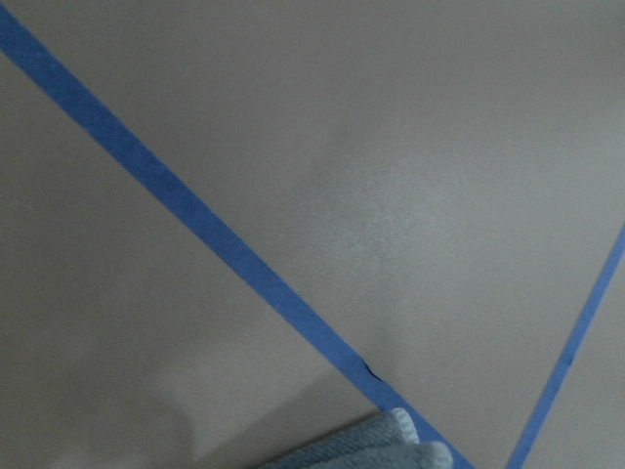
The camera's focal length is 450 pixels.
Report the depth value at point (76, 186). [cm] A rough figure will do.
14 centimetres
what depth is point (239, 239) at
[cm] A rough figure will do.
16 centimetres
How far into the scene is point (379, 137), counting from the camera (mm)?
195 millimetres
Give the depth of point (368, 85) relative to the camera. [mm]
194 millimetres
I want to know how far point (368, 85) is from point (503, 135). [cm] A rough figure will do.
8 centimetres
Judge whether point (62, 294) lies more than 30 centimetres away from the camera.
no
